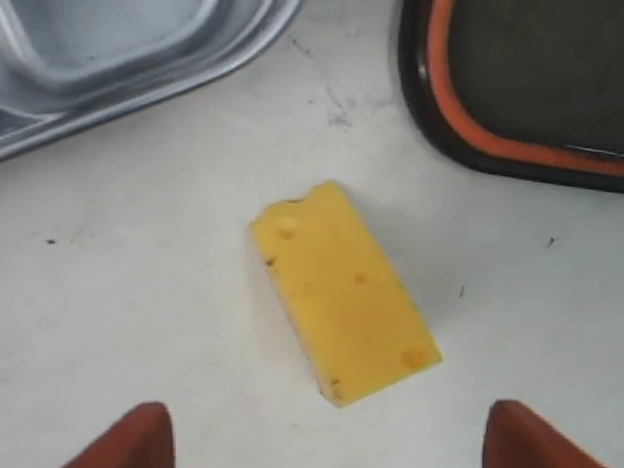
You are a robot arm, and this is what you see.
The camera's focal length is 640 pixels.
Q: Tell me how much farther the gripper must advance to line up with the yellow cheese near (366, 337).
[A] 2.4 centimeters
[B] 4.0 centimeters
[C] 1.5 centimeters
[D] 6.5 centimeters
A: [D]
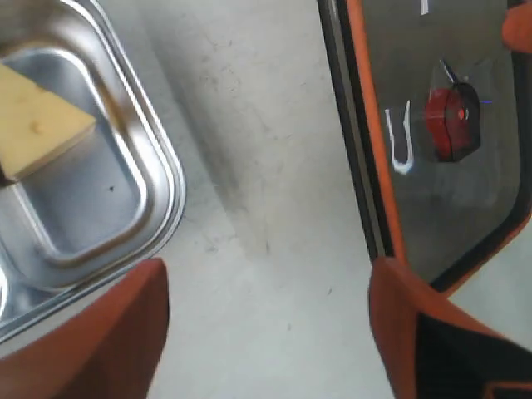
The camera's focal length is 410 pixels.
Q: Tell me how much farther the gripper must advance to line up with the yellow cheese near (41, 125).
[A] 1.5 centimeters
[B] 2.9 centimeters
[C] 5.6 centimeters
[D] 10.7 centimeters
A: [D]
